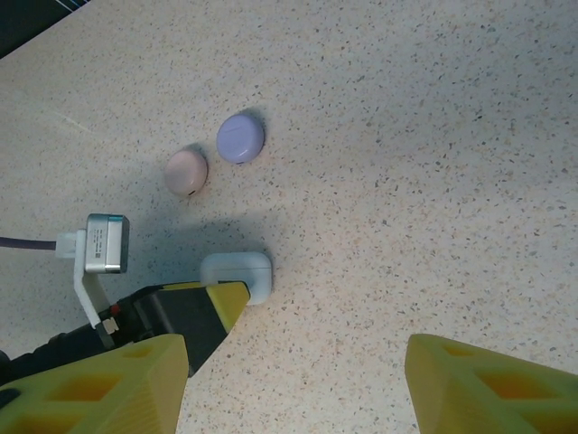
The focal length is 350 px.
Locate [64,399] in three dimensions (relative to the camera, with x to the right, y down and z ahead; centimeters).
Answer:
(-4.3, 3.4, 6.7)

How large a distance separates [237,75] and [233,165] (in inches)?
3.94

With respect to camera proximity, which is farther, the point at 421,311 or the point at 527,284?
the point at 421,311

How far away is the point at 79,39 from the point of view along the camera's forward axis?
1.747 feet

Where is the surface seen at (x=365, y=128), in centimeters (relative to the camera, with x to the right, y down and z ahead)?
(6.3, -7.7, 29.6)

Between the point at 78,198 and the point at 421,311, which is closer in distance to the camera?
the point at 421,311

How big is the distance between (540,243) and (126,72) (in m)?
0.492

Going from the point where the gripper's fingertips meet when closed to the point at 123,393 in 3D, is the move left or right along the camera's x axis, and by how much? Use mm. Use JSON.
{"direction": "left", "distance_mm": 31}

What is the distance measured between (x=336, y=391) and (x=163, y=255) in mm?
222

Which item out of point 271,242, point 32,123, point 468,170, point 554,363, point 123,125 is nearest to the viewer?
point 554,363

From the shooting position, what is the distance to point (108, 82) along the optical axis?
0.477 m

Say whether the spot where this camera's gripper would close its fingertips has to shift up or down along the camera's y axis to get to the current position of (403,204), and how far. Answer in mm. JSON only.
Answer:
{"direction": "up", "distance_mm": 47}

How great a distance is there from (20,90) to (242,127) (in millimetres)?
505

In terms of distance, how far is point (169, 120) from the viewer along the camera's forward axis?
40.8 cm

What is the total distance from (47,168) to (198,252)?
32.4 cm

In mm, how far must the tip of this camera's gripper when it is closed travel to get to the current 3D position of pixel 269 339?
221

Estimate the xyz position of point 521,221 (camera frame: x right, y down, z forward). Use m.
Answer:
(0.154, 0.000, 0.234)

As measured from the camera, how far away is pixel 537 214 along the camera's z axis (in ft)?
0.756

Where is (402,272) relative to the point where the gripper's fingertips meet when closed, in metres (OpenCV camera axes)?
(0.082, 0.004, 0.170)

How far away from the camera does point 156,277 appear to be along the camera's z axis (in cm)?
37.4

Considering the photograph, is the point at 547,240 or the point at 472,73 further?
the point at 472,73

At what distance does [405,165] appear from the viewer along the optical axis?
0.904 feet

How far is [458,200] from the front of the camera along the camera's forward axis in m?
0.254

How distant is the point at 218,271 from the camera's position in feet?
1.016

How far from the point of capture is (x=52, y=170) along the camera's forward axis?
1.653 ft

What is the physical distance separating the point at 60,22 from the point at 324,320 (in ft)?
2.093

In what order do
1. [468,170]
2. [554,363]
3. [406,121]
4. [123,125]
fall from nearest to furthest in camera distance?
[554,363] → [468,170] → [406,121] → [123,125]
